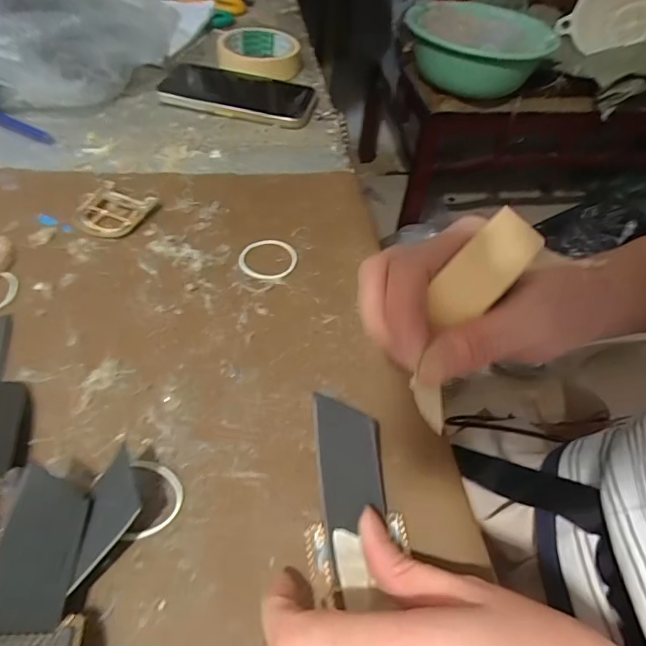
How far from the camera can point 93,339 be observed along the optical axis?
283 millimetres

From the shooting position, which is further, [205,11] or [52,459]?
[205,11]

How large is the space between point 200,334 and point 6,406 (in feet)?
0.357

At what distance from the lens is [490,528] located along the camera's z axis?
14.19 inches

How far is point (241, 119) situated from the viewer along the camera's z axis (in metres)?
0.463

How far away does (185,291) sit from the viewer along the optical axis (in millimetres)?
312

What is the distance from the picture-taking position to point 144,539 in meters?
0.215

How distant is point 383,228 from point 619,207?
73.9 cm

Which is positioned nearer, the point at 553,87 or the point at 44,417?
the point at 44,417

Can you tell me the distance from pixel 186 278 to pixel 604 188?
1.772 metres

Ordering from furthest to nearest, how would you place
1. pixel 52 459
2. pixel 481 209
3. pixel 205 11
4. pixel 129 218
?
pixel 481 209, pixel 205 11, pixel 129 218, pixel 52 459

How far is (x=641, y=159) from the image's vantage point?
131.9 cm

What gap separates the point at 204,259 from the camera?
0.334 m

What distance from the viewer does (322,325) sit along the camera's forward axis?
0.306 meters

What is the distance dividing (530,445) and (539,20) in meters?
1.186

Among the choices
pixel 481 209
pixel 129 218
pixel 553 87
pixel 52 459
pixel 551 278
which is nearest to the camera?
pixel 551 278

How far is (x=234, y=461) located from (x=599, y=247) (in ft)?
4.342

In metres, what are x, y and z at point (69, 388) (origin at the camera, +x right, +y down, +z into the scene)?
(-0.143, 0.037, 0.261)

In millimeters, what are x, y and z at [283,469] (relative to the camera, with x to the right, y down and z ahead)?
(-21, 76, 242)

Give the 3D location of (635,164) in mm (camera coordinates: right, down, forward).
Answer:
(909, -461, 1346)

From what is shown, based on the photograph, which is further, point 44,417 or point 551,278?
point 44,417

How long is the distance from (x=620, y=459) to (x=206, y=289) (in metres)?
0.295

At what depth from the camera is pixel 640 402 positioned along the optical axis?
423 mm
